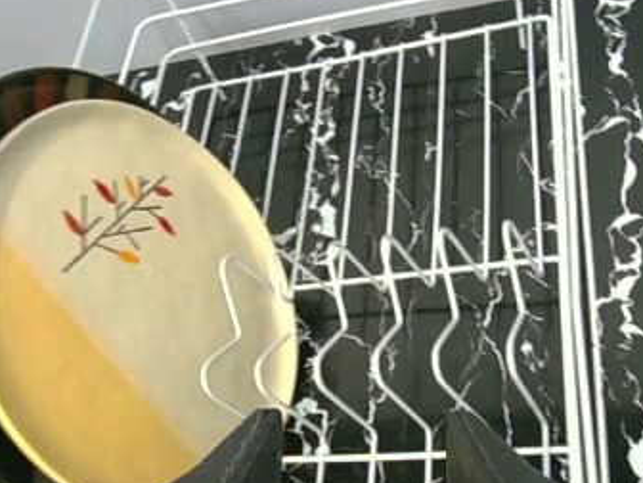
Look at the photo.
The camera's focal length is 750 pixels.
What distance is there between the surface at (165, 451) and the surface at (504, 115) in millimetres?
The estimated distance from the surface at (504, 115) to the surface at (165, 451) is 311 mm.
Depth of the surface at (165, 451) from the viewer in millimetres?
Along the camera's viewing axis, the surface at (165, 451) is 355 mm out.
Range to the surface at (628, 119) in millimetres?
The surface at (628, 119) sits 473 mm from the camera.
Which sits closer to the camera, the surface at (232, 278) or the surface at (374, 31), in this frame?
Comparing the surface at (232, 278) with the surface at (374, 31), the nearer to the camera is the surface at (232, 278).
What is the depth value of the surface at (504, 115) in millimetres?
The surface at (504, 115) has a depth from the camera of 509 mm.
